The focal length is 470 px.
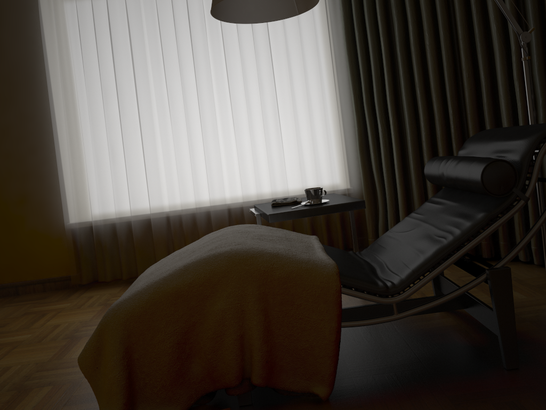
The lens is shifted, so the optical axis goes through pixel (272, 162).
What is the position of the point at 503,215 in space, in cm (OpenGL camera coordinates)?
(78, -18, -159)

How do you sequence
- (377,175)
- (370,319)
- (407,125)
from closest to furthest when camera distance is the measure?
(370,319)
(407,125)
(377,175)

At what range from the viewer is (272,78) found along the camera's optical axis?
336cm

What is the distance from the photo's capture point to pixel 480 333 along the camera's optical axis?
73.5 inches

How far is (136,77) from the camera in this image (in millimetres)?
3336

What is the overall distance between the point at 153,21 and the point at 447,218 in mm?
2477

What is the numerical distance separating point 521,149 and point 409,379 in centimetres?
88

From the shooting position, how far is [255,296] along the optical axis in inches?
60.3

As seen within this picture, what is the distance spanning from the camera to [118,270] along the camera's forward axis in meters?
3.40

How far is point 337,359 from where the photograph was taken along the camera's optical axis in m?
1.53

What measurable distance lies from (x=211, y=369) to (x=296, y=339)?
30cm

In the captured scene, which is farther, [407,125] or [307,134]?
[307,134]

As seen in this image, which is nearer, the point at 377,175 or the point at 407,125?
the point at 407,125

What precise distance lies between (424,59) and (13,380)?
9.04ft

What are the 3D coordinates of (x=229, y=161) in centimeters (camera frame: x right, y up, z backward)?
(-31, 1, -338)

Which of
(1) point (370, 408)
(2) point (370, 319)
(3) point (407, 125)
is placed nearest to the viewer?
(1) point (370, 408)

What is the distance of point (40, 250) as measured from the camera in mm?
3447

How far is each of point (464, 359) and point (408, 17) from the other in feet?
6.75

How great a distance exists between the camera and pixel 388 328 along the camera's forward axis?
2036 millimetres

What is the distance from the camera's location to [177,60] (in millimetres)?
3369

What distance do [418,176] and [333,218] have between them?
2.38ft

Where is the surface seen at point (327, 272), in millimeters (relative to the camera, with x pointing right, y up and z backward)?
(181, -364, -1562)
